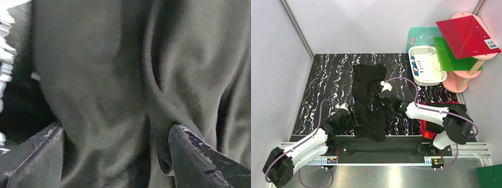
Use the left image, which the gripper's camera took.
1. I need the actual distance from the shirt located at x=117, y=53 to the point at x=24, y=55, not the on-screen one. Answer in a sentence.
It's about 3.9 centimetres.
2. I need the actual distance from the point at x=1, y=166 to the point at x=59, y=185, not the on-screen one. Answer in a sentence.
It's about 5.8 centimetres.
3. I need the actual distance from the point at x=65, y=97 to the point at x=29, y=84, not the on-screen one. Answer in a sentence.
It's about 1.5 centimetres.
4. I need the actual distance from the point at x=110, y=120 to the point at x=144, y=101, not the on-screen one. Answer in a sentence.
It's about 1.8 centimetres.
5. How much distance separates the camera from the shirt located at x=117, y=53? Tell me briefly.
About 14.5 centimetres from the camera.
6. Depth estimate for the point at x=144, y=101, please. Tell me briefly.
15.6 centimetres from the camera.
